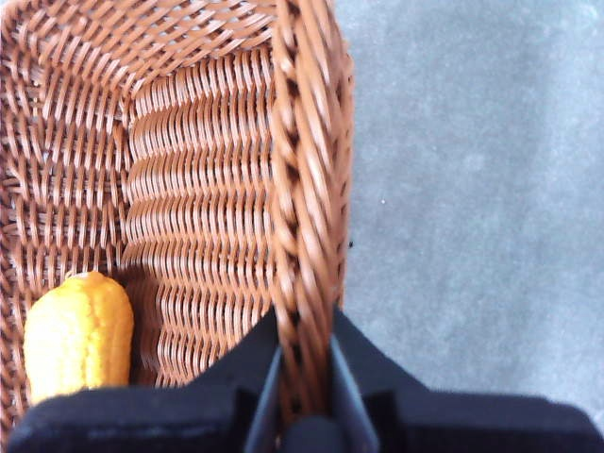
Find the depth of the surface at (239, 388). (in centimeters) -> That's 7.9 centimeters.
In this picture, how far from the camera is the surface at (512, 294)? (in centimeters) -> Roughly 22.1 centimeters from the viewpoint.
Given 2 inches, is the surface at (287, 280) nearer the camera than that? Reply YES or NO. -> NO
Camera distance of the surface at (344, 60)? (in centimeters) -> Roughly 11.0 centimeters.
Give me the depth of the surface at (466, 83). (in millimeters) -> That's 252 millimeters.
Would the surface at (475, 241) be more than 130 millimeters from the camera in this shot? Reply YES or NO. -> YES
